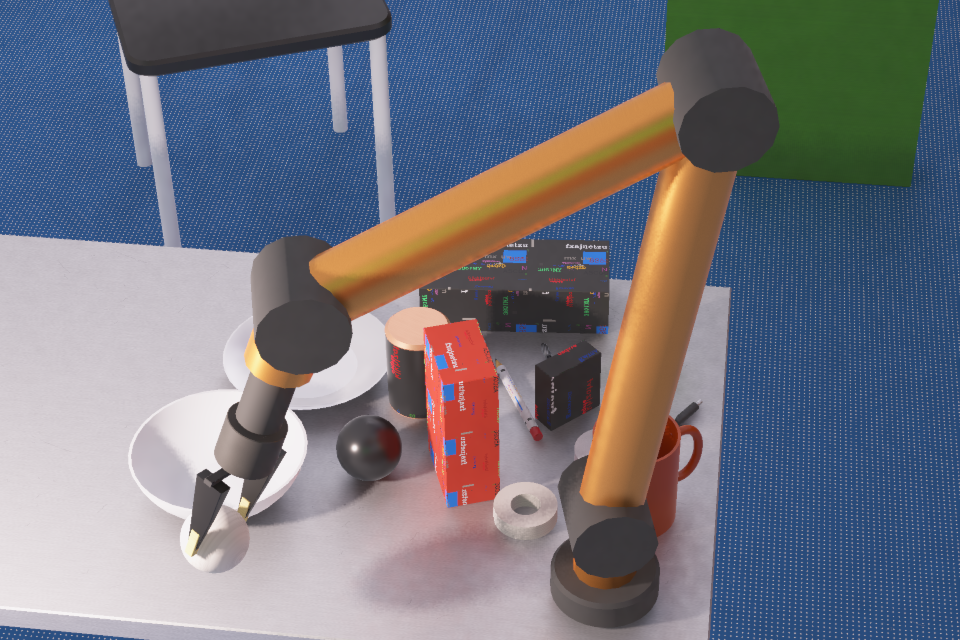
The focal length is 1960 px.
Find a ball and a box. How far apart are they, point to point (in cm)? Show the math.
Ball: at (369, 447), depth ~ 208.7 cm
Box: at (462, 412), depth ~ 201.7 cm
Gap in the image plane ~ 10.8 cm
Depth gap = 208.7 - 201.7 = 7.0 cm
Total distance = sqrt(gap in the image plane**2 + depth gap**2) = sqrt(10.8**2 + 7.0**2) = 12.9 cm
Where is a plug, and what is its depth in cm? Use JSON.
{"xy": [688, 412], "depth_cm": 219.7}
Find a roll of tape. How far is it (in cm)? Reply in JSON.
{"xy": [525, 522], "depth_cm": 205.5}
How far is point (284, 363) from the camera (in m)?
1.707
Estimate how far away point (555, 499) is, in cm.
208.1
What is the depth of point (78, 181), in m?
3.663
